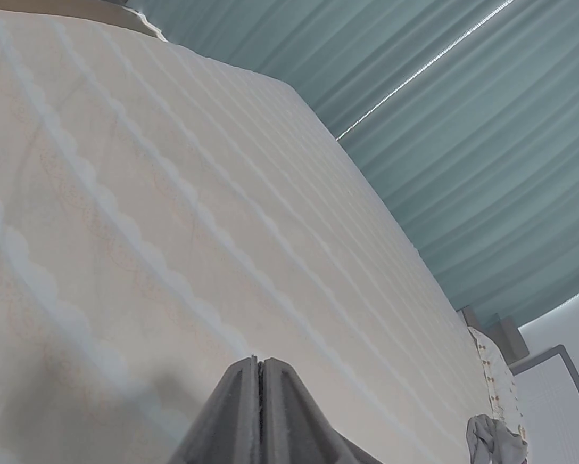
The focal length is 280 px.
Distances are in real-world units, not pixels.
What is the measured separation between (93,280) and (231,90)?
488 millimetres

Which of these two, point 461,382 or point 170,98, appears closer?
point 170,98

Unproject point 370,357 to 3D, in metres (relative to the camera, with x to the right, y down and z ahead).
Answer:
(0.113, 0.171, 0.357)

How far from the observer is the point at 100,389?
0.116 metres

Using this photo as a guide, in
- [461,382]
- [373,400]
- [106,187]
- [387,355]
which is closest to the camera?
[106,187]

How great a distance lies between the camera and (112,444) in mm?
104

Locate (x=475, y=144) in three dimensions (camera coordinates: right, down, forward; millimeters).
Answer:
(964, -440, 1246)

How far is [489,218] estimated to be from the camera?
1.375m

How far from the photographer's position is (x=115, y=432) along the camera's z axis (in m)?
0.109

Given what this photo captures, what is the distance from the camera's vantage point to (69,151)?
0.171 meters

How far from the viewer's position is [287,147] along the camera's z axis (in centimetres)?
56.4

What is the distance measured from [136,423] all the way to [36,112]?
242mm

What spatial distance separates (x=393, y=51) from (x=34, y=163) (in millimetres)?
1541

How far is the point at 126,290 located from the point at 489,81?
1648 mm

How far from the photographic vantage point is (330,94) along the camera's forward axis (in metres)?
1.373

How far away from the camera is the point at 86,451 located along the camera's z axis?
3.63 inches

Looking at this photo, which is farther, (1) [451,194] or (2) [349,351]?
(1) [451,194]

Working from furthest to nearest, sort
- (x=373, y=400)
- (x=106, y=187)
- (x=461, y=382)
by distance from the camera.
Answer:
1. (x=461, y=382)
2. (x=373, y=400)
3. (x=106, y=187)

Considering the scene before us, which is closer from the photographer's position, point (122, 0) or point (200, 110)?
point (200, 110)

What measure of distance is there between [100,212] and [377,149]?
1.428 metres

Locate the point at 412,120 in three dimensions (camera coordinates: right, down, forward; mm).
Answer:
(632, -561, 1294)

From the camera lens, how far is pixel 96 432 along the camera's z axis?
10.2cm
